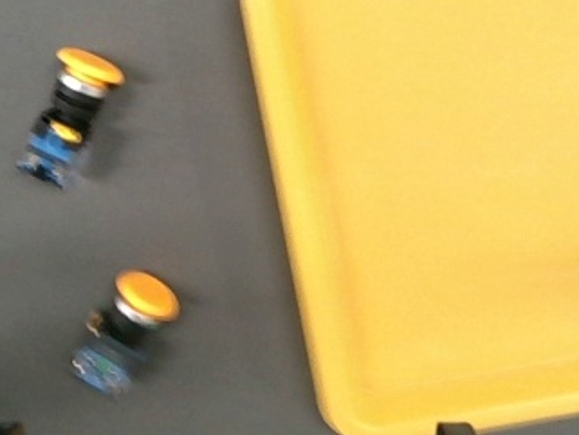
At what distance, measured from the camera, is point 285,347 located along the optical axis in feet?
1.593

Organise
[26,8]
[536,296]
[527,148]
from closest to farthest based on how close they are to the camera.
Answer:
[26,8], [527,148], [536,296]

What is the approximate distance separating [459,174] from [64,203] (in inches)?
10.10

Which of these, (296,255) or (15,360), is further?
(15,360)

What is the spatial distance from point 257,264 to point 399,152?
4.68 inches

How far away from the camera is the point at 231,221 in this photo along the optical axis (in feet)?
1.504

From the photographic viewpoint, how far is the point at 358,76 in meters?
0.429

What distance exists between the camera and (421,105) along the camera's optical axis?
1.429 feet

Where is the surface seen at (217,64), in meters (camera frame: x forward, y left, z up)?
(0.428, 0.045, 0.095)

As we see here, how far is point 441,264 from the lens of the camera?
467 mm

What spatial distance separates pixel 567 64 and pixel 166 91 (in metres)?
0.247

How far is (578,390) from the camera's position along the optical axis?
47.3cm

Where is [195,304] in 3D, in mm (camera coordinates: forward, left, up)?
(475, 64, -59)

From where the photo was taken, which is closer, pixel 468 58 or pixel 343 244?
pixel 468 58

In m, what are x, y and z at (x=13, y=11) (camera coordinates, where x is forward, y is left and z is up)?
(0.416, 0.169, 0.126)

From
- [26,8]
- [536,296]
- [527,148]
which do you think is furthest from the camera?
[536,296]

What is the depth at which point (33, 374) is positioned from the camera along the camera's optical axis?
0.488 m

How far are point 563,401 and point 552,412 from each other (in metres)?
0.010

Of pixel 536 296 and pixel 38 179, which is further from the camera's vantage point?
pixel 536 296

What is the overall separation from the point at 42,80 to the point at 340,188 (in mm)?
200

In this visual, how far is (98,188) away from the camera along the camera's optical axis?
0.450 meters

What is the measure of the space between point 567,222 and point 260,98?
21.5 centimetres

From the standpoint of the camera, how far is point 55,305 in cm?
47.3
